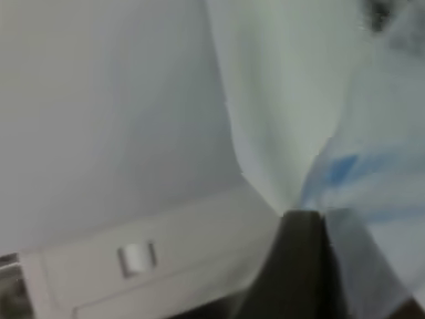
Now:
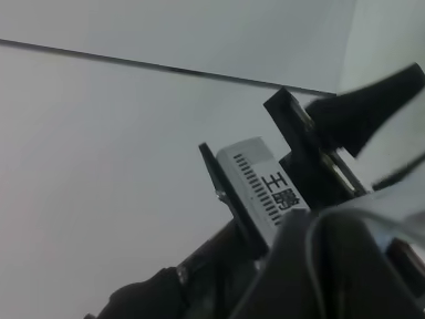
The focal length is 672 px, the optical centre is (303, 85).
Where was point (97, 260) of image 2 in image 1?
[2, 171]
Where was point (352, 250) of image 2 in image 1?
on the gripper
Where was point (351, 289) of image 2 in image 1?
on the gripper
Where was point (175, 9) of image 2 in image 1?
out of view
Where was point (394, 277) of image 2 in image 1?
on the gripper
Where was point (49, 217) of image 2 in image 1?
out of view
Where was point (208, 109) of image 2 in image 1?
out of view
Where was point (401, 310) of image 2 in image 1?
on the gripper
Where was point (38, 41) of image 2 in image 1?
out of view
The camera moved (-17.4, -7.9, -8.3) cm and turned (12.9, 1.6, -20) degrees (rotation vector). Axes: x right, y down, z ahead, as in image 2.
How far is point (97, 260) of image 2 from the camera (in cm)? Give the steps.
Match in image 1: (2, 171)
Lens distortion: small
With the camera's turn undone = (2, 171) rotated by (-12.9, -1.6, 20) degrees = (-71, 211)
Parallax in x = -71 - 97 = -168 px
Pixels from centre = -71 - 303 = -374 px
Depth = (focal length * move right - pixels from centre * move ahead) / parallax = (672 * (-17.4) - (-374) * (-8.3)) / (-168) = (-11692.8 - 3104.2) / (-168) = -14797 / (-168) = 88.1 cm
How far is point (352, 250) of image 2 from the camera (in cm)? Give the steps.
Match in image 1: it moves with the camera, so can't triangulate
Depth ~ 9.9 cm
